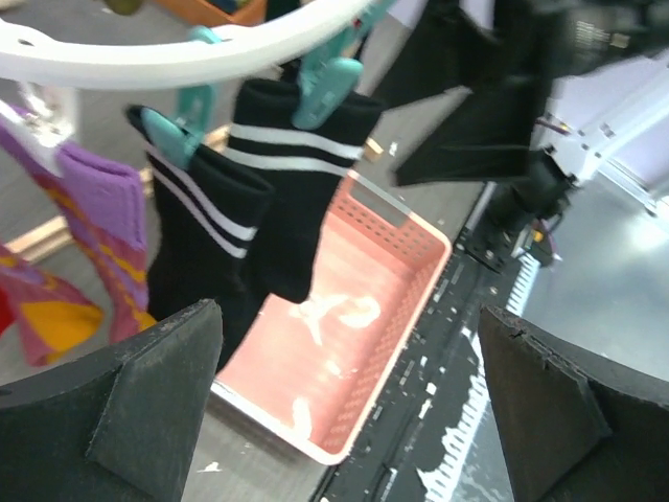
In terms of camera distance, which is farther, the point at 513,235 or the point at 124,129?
the point at 513,235

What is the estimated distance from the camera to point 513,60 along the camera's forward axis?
0.216 m

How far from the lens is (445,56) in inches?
12.21

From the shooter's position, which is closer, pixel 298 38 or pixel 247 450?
pixel 298 38

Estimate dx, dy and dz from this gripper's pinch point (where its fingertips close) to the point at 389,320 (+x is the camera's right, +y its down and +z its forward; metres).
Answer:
(0.064, 0.067, 0.404)

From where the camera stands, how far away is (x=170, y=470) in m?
0.110

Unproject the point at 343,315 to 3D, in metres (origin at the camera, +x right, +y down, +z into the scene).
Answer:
(0.012, 0.078, 0.551)

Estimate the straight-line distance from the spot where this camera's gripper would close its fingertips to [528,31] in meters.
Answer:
0.157

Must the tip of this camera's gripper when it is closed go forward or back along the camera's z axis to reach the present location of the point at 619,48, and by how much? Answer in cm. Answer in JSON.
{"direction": "forward", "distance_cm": 9.9}

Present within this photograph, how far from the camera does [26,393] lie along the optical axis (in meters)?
0.073

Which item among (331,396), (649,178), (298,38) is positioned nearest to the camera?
(298,38)

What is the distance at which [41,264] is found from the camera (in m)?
0.483

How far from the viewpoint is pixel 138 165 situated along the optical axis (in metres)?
0.564

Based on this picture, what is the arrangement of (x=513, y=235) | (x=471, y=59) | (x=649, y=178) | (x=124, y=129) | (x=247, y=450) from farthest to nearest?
(x=649, y=178)
(x=513, y=235)
(x=124, y=129)
(x=247, y=450)
(x=471, y=59)

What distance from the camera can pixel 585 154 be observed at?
1.777ft

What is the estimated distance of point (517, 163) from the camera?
256 mm

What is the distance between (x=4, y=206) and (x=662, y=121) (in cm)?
97.6

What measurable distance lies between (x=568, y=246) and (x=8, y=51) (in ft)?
2.469

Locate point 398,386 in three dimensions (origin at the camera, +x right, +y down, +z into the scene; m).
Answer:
(0.077, 0.162, 0.535)

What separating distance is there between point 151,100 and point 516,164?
0.519m

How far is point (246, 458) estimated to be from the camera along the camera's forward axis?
17.97 inches

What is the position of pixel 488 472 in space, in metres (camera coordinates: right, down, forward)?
(0.181, 0.259, 0.517)

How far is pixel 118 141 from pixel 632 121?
61.9 centimetres

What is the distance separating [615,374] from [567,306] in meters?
0.655

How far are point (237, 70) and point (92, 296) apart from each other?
40.1 centimetres

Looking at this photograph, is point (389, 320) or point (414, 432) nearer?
point (414, 432)

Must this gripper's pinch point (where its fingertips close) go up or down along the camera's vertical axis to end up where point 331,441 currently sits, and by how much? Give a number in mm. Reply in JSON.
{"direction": "down", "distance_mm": 171}
